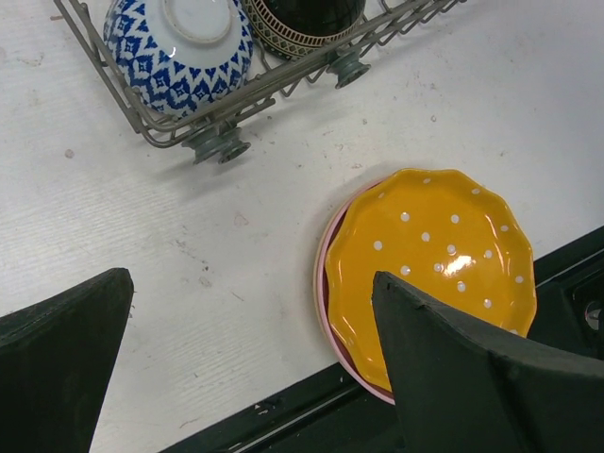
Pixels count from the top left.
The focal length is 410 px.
### How far away from the viewer does pixel [294, 396] sit? Round it. Answer in a sentence.
Looking through the camera, pixel [294, 396] is about 14 in away.

### Next: pixel [427, 286] or pixel [469, 360], which is closer to the camera? Answer in a sentence.
Between pixel [427, 286] and pixel [469, 360], the one more in the foreground is pixel [469, 360].

### quick q: pixel [601, 255] farther from cam than pixel [513, 312]? True or false?
true

### Along the viewing direction, how far away is pixel [450, 394]? Round it. Answer in a sentence.
Measured from the camera, pixel [450, 394] is 3 in away.

### Checking: how far is pixel [72, 180] from my camera right now? Round it. Answer in a sentence.
From the viewpoint of this photo, pixel [72, 180] is 12 in away.

### distance from pixel [513, 312] to pixel [469, 360]? Round it. Answer in a sentence.
The distance of pixel [513, 312] from pixel [469, 360] is about 13 in.

### what is distance between pixel [72, 180] and pixel [450, 394]
Round it. Answer in a sentence.
The Euclidean distance from pixel [72, 180] to pixel [450, 394] measures 12 in.

